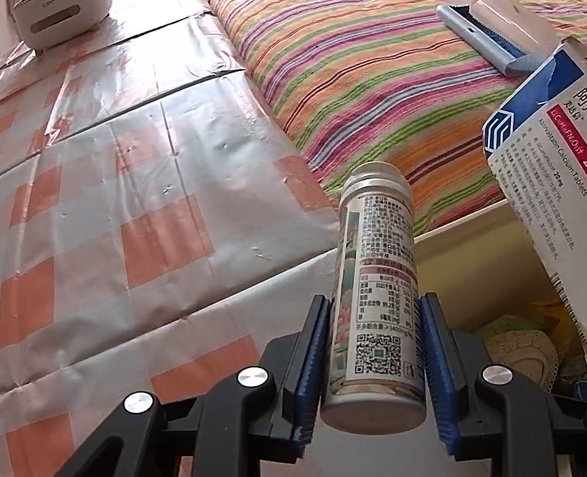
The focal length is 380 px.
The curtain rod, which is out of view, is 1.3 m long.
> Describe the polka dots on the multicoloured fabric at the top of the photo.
The multicoloured fabric has stripes, not polka dots.
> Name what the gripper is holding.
a clear cylindrical container with a label
> distance from camera to the spot at column 492, row 129, in metres? Roughly is fine.
0.16 m
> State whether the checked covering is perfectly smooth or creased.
creased
> Depth reading at the spot @ column 375, row 283, in metres? Roughly is fine.
0.11 m
> Let me know how far beyond the orange-and-white checked plastic cover @ column 64, row 221 the striped blanket @ column 437, row 65 sits along the viewing direction. [metres] Roughly is fine.
0.06 m
> What's the camera depth reading for the spot at column 259, row 317, in metres? Roughly is fine.
0.19 m
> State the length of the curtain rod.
The curtain rod is 1.3 m long.
